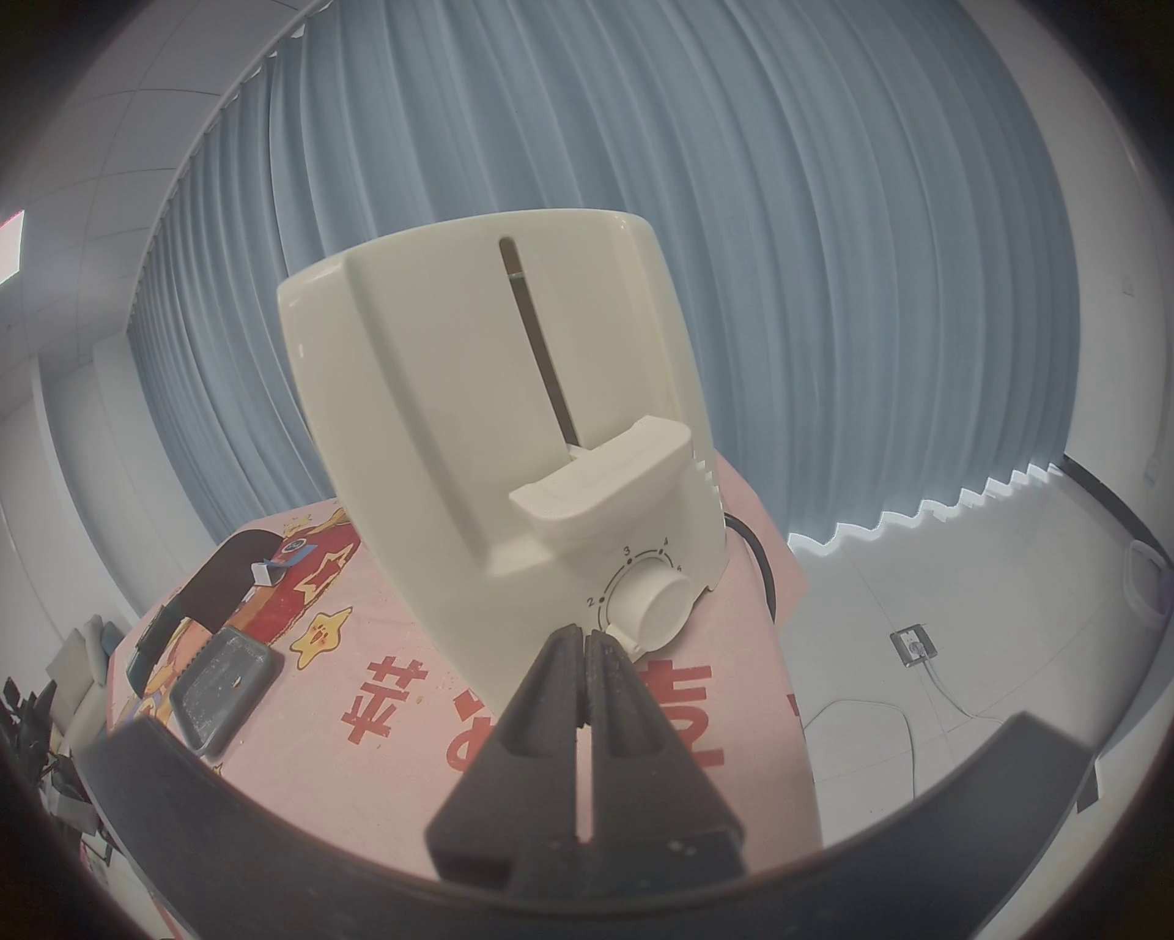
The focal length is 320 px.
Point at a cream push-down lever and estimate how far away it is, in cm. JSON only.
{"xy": [603, 480], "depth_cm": 7.3}
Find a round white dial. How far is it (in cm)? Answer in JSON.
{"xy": [648, 603], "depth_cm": 8.9}
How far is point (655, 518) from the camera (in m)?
0.101
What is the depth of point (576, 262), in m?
0.076
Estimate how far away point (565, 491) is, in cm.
7.2
